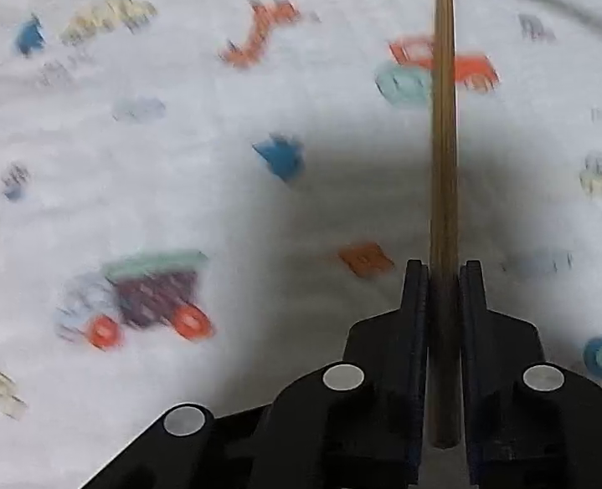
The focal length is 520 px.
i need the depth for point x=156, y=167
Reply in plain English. Looking through the camera, point x=156, y=167 is about 17.4 centimeters away.
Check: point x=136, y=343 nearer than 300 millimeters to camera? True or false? True.
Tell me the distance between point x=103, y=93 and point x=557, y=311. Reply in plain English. The distance of point x=103, y=93 from point x=557, y=311 is about 18.3 centimeters.
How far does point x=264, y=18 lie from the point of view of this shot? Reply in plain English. Seen from the camera, point x=264, y=18 lies at a depth of 20.2 centimeters.
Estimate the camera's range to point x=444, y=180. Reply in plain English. In camera coordinates, point x=444, y=180 has a depth of 14.6 centimeters.
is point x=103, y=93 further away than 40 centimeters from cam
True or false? False.
